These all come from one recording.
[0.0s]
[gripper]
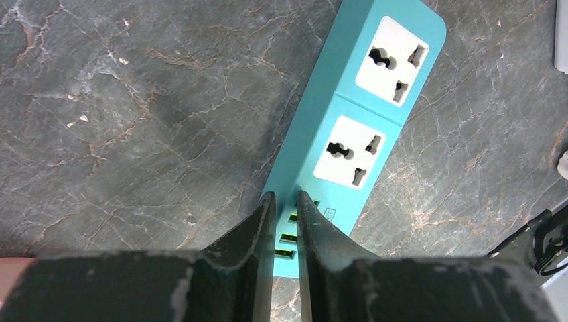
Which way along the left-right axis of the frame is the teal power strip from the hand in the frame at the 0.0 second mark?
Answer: right
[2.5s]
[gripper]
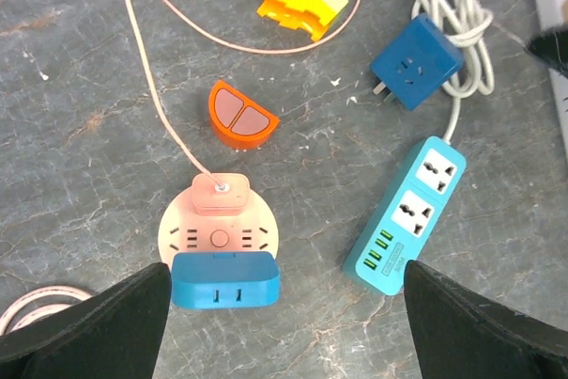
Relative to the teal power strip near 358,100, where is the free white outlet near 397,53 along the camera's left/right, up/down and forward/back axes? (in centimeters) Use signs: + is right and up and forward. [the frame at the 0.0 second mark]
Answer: [2, 2, 0]
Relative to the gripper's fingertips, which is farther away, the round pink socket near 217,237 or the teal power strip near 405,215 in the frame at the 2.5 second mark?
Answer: teal power strip
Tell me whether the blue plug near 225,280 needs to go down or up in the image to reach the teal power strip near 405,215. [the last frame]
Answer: up
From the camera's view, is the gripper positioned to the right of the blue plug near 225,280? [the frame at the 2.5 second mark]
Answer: Yes
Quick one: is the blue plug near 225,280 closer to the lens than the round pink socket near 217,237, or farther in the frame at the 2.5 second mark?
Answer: closer
